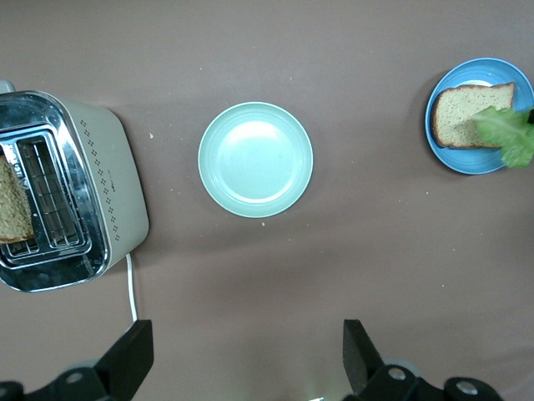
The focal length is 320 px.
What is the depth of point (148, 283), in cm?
61.4
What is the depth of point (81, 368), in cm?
10.8
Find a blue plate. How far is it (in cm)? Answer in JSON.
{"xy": [488, 71], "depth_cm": 57.1}
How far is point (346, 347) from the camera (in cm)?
14.4
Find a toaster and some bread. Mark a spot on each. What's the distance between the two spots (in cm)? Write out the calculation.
Toaster: at (65, 148), depth: about 39.1 cm
Bread: at (456, 104), depth: about 56.2 cm
Difference across the image: about 58.7 cm
Depth difference = 56.2 - 39.1 = 17.1 cm
Total distance = sqrt(difference across the image^2 + depth difference^2) = sqrt(58.7^2 + 17.1^2) = 61.1 cm
